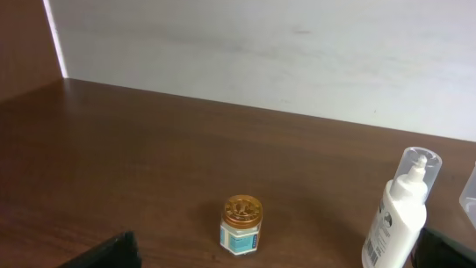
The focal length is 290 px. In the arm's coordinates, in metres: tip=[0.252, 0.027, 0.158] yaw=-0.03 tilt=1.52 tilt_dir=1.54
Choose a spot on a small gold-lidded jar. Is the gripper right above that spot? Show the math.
Small gold-lidded jar: at (241, 226)
Going straight down, the gripper lands: below the picture
Offset right in the picture ≈ -0.020 m
Offset up in the picture ≈ 0.129 m
Picture right, in the arm's axes = (cos(yaw), sin(yaw)) = (cos(-0.03), sin(-0.03)) = (1.000, -0.030)
Picture up, in the arm's axes = (-sin(yaw), cos(yaw)) = (0.030, 1.000)
Move = offset right * picture right + offset up * picture up = -0.020 * (1.000, -0.030) + 0.129 * (0.030, 1.000) = (-0.016, 0.130) m
New position = tip + move = (0.252, 0.027) + (-0.016, 0.130) = (0.236, 0.157) m
Length of the move = sqrt((-0.016)^2 + 0.130^2) = 0.131 m
Lined up (within 0.02 m)? 0.131 >= 0.02, so no
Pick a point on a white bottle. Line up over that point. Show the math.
White bottle: at (398, 218)
Going straight down, the gripper lands: below the picture
Offset right in the picture ≈ 0.107 m
Offset up in the picture ≈ 0.106 m
Picture right, in the arm's axes = (cos(yaw), sin(yaw)) = (cos(-0.03), sin(-0.03)) = (1.000, -0.030)
Picture up, in the arm's axes = (-sin(yaw), cos(yaw)) = (0.030, 1.000)
Move = offset right * picture right + offset up * picture up = 0.107 * (1.000, -0.030) + 0.106 * (0.030, 1.000) = (0.110, 0.103) m
New position = tip + move = (0.252, 0.027) + (0.110, 0.103) = (0.362, 0.130) m
Length of the move = sqrt(0.110^2 + 0.103^2) = 0.151 m
Lined up to begin with (within 0.02 m)? 0.151 >= 0.02, so no
